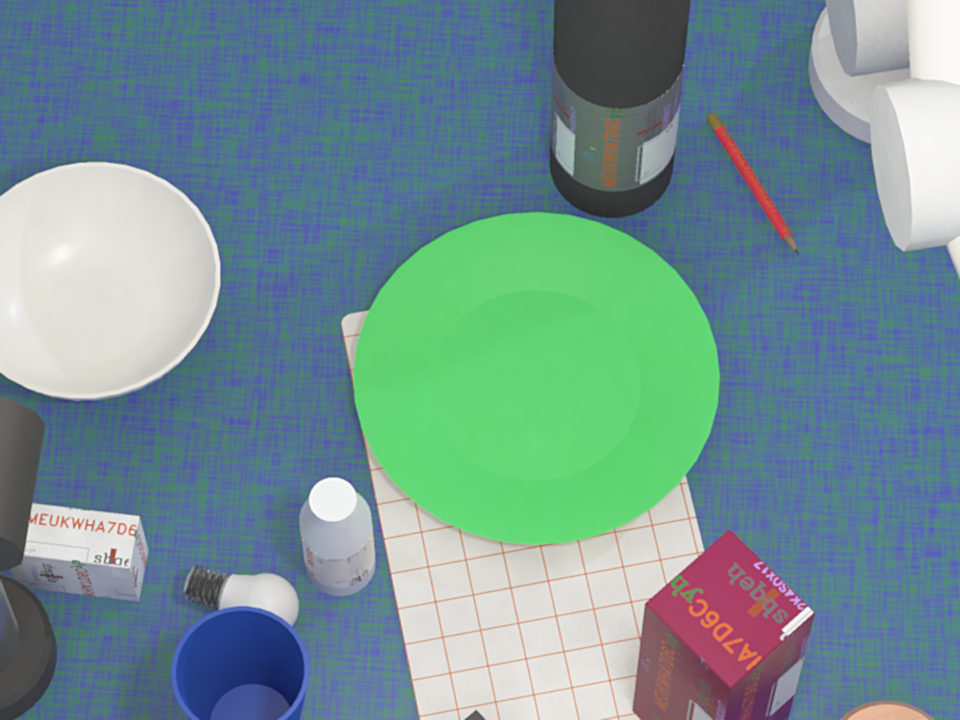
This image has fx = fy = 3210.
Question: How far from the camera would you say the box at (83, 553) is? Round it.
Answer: About 2.1 m.

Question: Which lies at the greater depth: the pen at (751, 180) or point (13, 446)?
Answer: The pen at (751, 180) is further away.

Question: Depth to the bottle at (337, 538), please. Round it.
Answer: 2.1 m from the camera.

